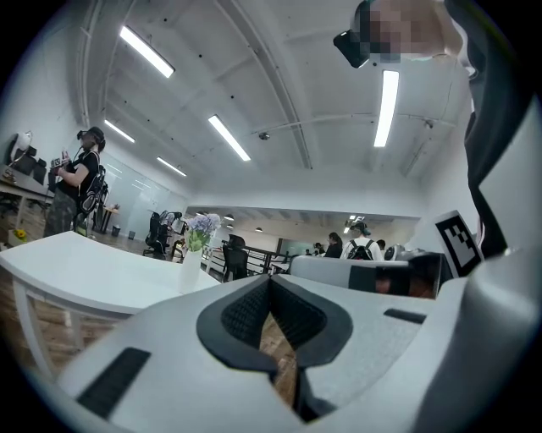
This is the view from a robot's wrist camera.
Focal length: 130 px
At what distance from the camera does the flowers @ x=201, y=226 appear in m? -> Close to 0.47 m.
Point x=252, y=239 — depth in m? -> 5.79 m from the camera.
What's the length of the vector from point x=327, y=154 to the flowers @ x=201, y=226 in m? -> Estimated: 3.35 m.
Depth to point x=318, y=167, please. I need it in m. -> About 3.38 m.
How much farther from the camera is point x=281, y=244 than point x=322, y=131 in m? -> Around 3.34 m, I think.
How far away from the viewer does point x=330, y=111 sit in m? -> Estimated at 1.87 m.
